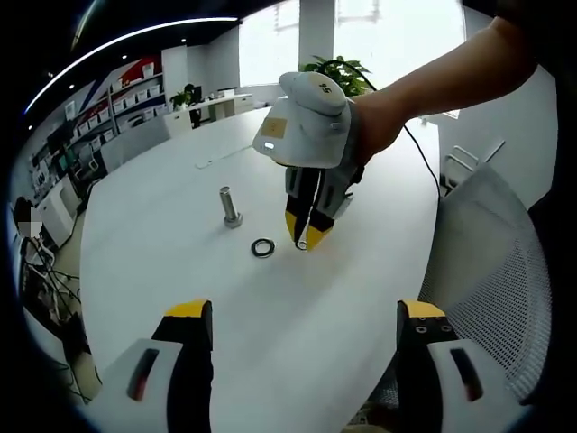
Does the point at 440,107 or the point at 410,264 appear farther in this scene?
the point at 410,264

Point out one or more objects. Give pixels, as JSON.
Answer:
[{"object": "mesh chair", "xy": [488, 262]}]

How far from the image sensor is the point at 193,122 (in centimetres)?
212.2

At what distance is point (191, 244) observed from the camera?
10.65 inches

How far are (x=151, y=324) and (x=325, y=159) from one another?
0.912 ft

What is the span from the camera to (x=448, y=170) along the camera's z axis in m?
1.133

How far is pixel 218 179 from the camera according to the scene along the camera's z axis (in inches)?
16.52

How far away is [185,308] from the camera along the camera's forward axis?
0.293 feet

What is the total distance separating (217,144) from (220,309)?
0.608 meters

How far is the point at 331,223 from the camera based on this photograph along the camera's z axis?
0.701 feet

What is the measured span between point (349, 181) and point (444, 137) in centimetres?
235.7

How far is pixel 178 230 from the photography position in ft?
0.962

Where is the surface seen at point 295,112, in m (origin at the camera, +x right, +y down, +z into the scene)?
(-0.003, -0.076, 0.118)

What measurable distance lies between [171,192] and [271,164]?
0.878 ft

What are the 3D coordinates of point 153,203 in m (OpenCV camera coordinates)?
(-0.347, -0.042, 0.358)

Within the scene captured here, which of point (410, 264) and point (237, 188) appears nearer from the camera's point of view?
point (410, 264)

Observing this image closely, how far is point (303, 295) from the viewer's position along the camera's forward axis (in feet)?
0.706

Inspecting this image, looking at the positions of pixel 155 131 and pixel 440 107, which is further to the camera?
pixel 155 131
